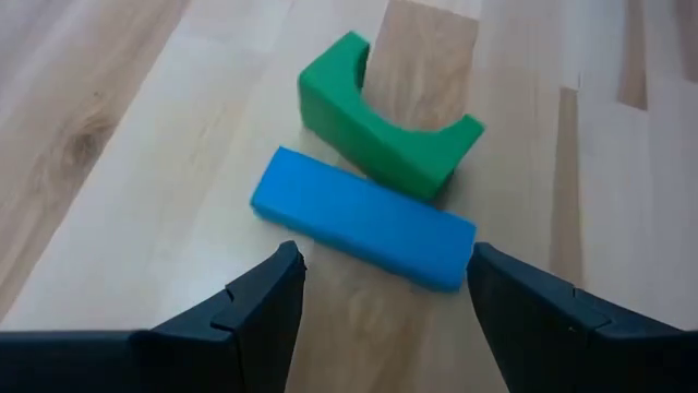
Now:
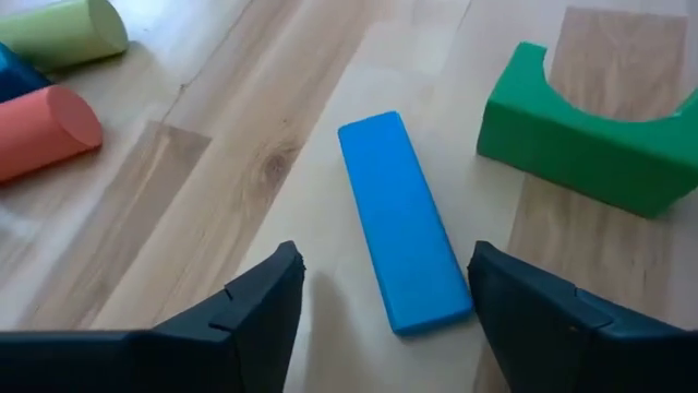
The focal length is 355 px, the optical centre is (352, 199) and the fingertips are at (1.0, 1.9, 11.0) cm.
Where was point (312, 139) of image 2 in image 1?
[129, 115]
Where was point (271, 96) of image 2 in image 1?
[78, 64]
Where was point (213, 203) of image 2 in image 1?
[2, 189]
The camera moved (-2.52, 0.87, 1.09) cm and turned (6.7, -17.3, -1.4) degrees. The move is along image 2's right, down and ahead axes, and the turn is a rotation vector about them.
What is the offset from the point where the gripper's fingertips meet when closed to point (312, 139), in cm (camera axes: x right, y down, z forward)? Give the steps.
Same point in image 1: (129, 115)
Lens distortion: small
Without the rotation = (129, 115) rotated by (-6.7, 17.3, 1.4) degrees = (262, 162)
Parallax in x = 262 − 312 = -50 px
Pixels from centre = 262 − 352 = -90 px
Depth = (focal length × move right − pixels from centre × move ahead) ÷ parallax = (355 × (-2.52) − (-90) × 1.09) ÷ (-50) = (-894.6 − (-98.1)) ÷ (-50) = -796.5 ÷ (-50) = 15.9 cm
Right of the camera = (x − centre x) × depth ÷ focal length = (312 − 352) × 15.9 ÷ 355 = -1.8 cm
Down from the camera = (y − centre y) × depth ÷ focal length = (139 − 199) × 15.9 ÷ 355 = -2.7 cm
Offset = (right, down, depth) − fingertips = (-1.8, -2.7, 15.9) − (1.0, 1.9, 11.0) = (-2.8, -4.6, 4.9) cm
Would the fingertips close on that exact spot? no
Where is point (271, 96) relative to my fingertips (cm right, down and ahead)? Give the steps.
Same point in image 1: (78, 64)
Lens distortion: small
Without the rotation = (78, 64) rotated by (-6.7, 17.3, 1.4) degrees = (228, 122)
Parallax in x = 228 − 271 = -43 px
Pixels from centre = 228 − 352 = -124 px
Depth = (focal length × move right − pixels from centre × move ahead) ÷ parallax = (355 × (-2.52) − (-124) × 1.09) ÷ (-43) = (-894.6 − (-135.16)) ÷ (-43) = -759.44 ÷ (-43) = 17.7 cm
Right of the camera = (x − centre x) × depth ÷ focal length = (271 − 352) × 17.7 ÷ 355 = -4.0 cm
Down from the camera = (y − centre y) × depth ÷ focal length = (96 − 199) × 17.7 ÷ 355 = -5.1 cm
Offset = (right, down, depth) − fingertips = (-4.0, -5.1, 17.7) − (1.0, 1.9, 11.0) = (-5.0, -7.0, 6.7) cm
Would the fingertips close on that exact spot? no
